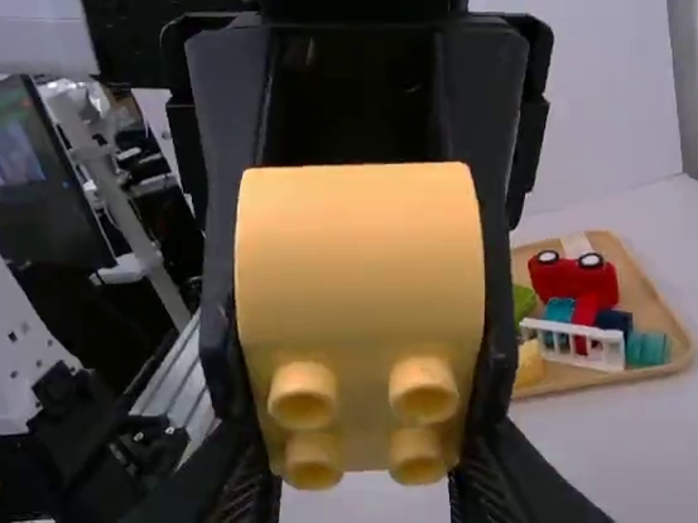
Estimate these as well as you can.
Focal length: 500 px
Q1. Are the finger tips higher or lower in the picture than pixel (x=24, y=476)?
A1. higher

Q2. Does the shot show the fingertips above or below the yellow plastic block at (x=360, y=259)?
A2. below

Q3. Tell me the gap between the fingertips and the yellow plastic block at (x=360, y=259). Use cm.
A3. 4.4

